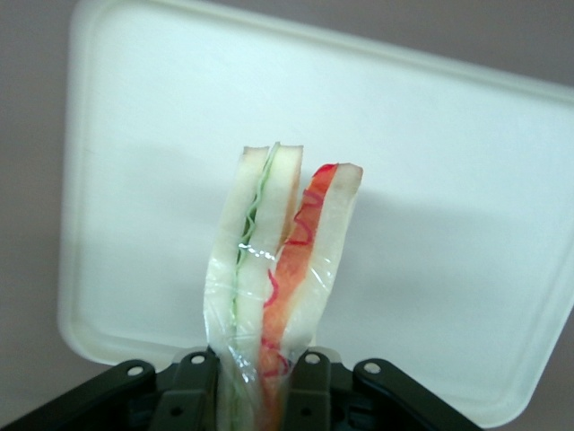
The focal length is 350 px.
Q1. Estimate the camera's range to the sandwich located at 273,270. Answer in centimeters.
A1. About 12.5 centimeters from the camera.

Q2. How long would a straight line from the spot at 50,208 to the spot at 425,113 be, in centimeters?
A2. roughly 27.8 centimeters

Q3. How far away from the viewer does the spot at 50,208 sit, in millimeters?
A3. 256 millimeters.

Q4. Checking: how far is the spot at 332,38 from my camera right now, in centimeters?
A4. I'd estimate 22.4 centimeters.

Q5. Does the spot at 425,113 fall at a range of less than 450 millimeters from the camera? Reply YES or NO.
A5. YES

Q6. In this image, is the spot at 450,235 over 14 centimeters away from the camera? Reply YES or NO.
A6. YES

